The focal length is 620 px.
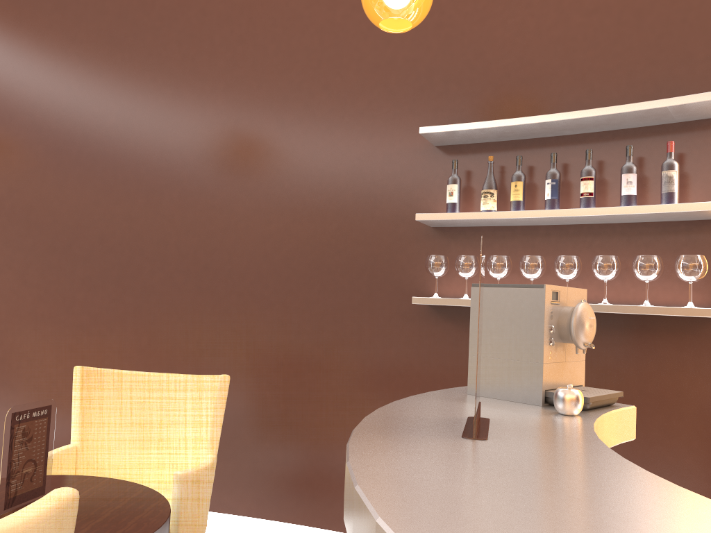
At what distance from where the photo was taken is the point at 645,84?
2854 mm

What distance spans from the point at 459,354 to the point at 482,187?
876 mm

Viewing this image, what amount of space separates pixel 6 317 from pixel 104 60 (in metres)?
1.75

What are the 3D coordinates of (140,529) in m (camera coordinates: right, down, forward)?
(-0.62, 0.76, 1.78)

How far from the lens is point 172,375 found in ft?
9.65

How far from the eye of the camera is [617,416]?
5.63 ft

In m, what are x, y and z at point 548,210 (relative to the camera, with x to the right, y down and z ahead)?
(0.88, -0.25, 2.80)

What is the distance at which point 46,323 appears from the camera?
12.7 ft

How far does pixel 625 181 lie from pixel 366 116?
147 cm

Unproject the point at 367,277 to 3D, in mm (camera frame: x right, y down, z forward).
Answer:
(68, 64, 3454)

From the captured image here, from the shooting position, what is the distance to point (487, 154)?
3.23m

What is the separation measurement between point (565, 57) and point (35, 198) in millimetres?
3263

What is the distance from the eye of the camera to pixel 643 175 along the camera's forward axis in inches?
111

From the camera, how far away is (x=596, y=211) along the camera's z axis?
8.83 ft

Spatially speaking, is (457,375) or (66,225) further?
(66,225)

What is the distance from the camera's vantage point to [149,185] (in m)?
3.85

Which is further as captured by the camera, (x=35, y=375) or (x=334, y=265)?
(x=35, y=375)

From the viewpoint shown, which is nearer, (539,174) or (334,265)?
(539,174)

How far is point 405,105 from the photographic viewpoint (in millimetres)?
3448

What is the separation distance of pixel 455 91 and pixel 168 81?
1811mm

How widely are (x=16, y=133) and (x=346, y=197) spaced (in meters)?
2.22

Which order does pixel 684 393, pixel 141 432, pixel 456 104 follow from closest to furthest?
pixel 684 393, pixel 141 432, pixel 456 104

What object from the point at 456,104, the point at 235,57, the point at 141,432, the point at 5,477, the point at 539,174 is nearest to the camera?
the point at 5,477
